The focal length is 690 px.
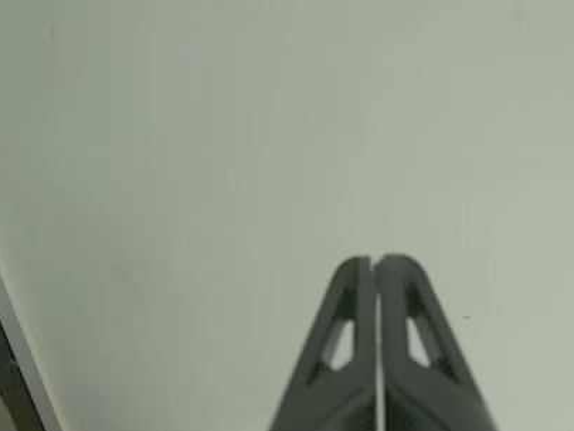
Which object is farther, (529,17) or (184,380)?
(184,380)

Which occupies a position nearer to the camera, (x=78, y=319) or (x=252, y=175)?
(x=252, y=175)

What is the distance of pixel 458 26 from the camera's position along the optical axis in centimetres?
60.5

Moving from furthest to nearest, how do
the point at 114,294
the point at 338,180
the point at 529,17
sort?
the point at 114,294
the point at 338,180
the point at 529,17

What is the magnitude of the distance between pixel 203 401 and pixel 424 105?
503 millimetres

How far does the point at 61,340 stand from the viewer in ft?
2.91

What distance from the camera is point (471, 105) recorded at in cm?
64.4

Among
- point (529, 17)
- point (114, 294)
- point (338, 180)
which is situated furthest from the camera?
point (114, 294)

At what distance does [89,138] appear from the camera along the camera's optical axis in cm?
71.9

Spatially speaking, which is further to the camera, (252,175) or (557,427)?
(557,427)

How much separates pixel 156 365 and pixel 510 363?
44.1 cm

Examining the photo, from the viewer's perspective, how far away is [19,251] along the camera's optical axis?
0.81 meters

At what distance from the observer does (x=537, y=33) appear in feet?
1.96

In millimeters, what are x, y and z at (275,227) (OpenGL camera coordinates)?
(-10, -13, -750)

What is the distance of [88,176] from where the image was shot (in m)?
0.74

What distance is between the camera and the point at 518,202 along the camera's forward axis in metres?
0.69

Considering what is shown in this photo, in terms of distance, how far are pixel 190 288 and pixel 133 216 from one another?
110 millimetres

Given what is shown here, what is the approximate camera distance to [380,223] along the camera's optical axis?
2.398 feet

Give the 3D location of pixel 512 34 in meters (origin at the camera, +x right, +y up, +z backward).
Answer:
(0.202, 0.162, -0.602)

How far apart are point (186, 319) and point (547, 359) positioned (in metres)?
0.44

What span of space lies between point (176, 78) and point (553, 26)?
34.9 cm

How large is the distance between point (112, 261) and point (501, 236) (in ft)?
1.42

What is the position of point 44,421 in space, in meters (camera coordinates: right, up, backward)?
(-0.321, -0.277, -0.959)
